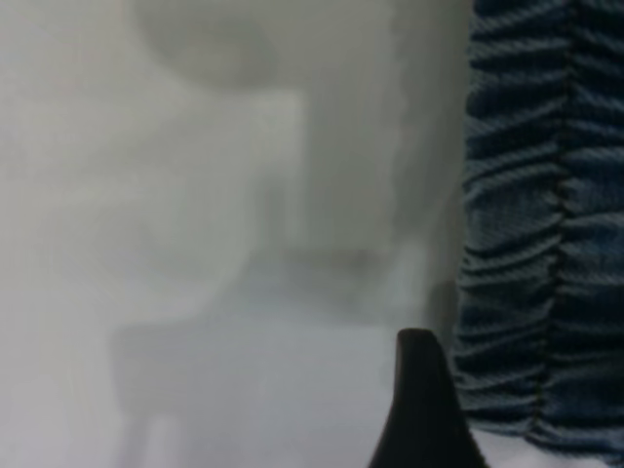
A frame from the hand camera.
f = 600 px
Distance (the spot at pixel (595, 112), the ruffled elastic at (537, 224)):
2.4 cm.
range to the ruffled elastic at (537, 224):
12.1 cm.
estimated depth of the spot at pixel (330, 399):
14.3 cm.
